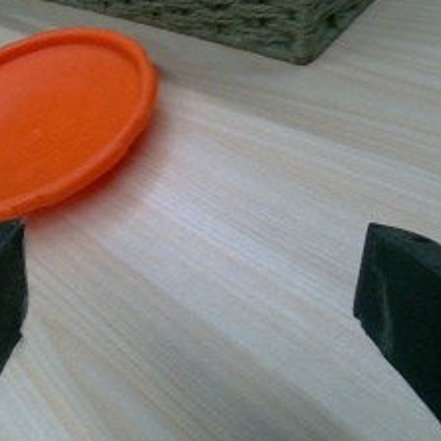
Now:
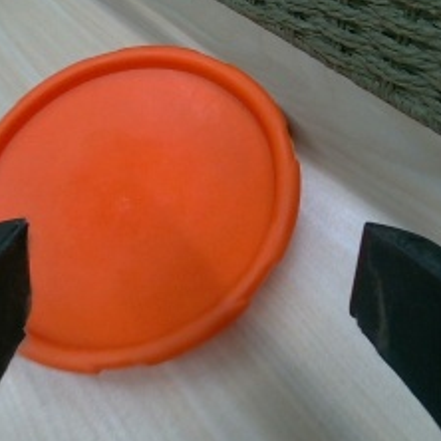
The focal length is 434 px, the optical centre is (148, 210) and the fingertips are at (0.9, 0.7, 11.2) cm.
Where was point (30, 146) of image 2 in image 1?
out of view
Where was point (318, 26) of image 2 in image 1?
[165, 2]
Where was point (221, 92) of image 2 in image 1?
[103, 49]
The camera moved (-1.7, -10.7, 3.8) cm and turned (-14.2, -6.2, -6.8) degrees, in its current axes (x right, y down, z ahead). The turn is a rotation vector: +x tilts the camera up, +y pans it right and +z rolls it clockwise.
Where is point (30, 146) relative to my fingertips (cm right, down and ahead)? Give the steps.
Same point in image 1: out of view, so can't triangulate
Depth ≈ 21.5 cm
Right of the camera = (x - centre x) · depth / focal length = (30 - 148) · 21.5 / 434 = -5.8 cm
Down from the camera = (y - centre y) · depth / focal length = (146 - 210) · 21.5 / 434 = -3.2 cm
Offset = (right, down, depth) - fingertips = (-5.8, -3.2, 21.5) - (0.9, 0.7, 11.2) = (-6.7, -3.9, 10.3) cm
Is that point where the fingertips would close? no
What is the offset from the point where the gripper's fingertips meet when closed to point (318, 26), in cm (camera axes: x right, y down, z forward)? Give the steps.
Same point in image 1: (165, 2)
Lens distortion: small
Without the rotation = (165, 2) rotated by (14.2, 6.2, 6.8) degrees = (256, -149)
Parallax in y = -149 - 26 = -175 px
Pixels from centre = -149 - 210 = -359 px
Depth = (focal length · move down - pixels from centre · move ahead) / parallax = (434 · (-10.7) - (-359) · 3.8) / (-175) = (-4643.8 - (-1364.2)) / (-175) = -3279.6 / (-175) = 18.7 cm
Right of the camera = (x - centre x) · depth / focal length = (318 - 148) · 18.7 / 434 = 7.3 cm
Down from the camera = (y - centre y) · depth / focal length = (26 - 210) · 18.7 / 434 = -7.9 cm
Offset = (right, down, depth) - fingertips = (7.3, -7.9, 18.7) - (0.9, 0.7, 11.2) = (6.4, -8.6, 7.5) cm
Is that point where the fingertips would close? no
